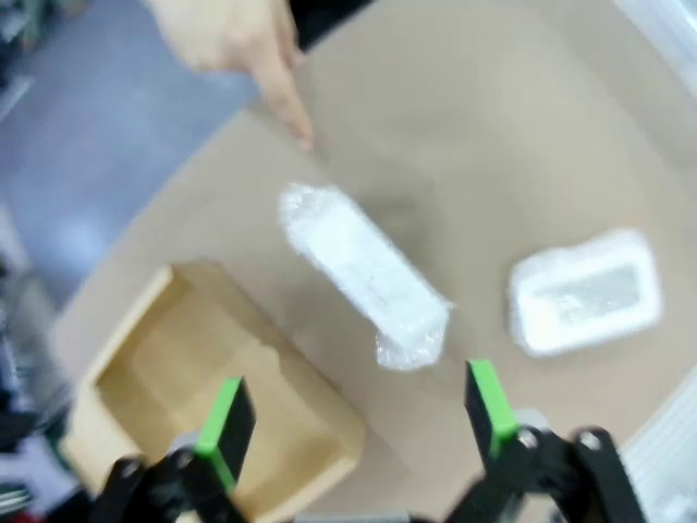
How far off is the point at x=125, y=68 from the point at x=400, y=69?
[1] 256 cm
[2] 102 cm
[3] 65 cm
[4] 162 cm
4

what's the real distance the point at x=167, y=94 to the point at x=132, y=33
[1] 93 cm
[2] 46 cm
2

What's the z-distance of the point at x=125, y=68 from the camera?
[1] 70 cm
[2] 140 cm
2

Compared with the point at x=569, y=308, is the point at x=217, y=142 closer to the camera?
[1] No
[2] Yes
1

